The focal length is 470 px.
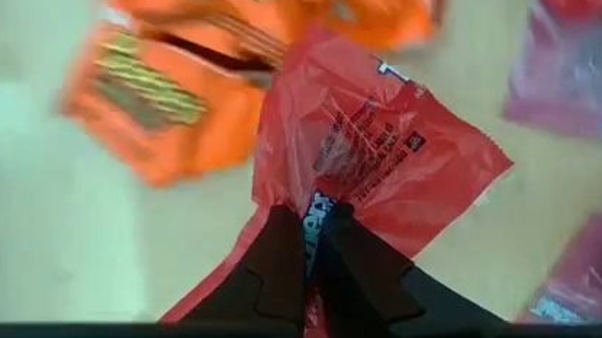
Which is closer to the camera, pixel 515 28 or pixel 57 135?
pixel 515 28

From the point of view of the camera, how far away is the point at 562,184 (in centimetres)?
15.8

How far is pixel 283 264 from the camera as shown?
0.074 m

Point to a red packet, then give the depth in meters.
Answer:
(366, 163), 0.104 meters

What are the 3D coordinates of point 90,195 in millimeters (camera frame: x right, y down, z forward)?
(-84, 10, 185)

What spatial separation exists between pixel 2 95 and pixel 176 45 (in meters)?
0.089

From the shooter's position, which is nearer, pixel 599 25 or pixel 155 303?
pixel 599 25

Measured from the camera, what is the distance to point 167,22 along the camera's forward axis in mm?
149

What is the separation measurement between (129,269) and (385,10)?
135 mm

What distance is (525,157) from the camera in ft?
0.522

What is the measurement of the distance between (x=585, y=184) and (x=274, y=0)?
0.381ft

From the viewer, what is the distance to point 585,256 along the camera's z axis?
158 millimetres

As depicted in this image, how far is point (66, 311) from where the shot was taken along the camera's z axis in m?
0.190

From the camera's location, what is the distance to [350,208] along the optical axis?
102 mm

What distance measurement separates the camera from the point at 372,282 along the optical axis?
0.230ft

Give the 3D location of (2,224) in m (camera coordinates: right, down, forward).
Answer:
(-0.126, 0.023, 0.192)

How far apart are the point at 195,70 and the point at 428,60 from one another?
8.0 cm

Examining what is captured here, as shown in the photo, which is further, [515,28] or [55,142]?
[55,142]
